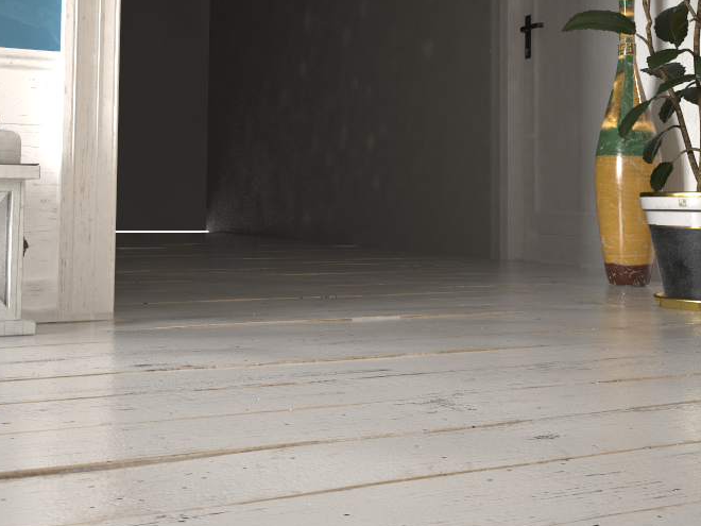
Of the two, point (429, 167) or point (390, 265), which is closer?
point (390, 265)

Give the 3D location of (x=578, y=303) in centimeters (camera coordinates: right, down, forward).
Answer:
(60, 10, 254)

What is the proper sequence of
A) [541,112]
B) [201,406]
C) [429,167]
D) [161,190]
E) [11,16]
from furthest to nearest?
[161,190], [429,167], [541,112], [11,16], [201,406]

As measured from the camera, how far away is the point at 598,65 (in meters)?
4.06

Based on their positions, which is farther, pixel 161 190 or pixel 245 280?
pixel 161 190

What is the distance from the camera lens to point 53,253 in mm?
2129

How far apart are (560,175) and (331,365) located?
301 cm

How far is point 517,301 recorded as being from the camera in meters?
2.57

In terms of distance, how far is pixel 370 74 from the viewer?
5.65 metres

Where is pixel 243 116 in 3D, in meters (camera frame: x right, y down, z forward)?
(-0.88, -1.20, 7.61)

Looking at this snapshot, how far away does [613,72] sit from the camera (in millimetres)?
3982

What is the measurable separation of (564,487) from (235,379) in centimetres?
61

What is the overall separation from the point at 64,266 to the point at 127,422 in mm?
1062

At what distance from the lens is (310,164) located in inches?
254

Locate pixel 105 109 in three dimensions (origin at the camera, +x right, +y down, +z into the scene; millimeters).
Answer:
(-567, -352, 2132)

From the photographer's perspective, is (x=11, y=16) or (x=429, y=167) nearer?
(x=11, y=16)

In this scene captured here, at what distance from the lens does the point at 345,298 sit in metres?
2.59

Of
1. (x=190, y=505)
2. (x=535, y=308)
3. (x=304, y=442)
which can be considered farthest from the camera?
(x=535, y=308)

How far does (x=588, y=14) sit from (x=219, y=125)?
5.95 m

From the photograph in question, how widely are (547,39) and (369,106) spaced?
1549 mm

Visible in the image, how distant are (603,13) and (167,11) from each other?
6391mm

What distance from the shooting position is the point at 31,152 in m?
2.09

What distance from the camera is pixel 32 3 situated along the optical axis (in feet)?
6.79
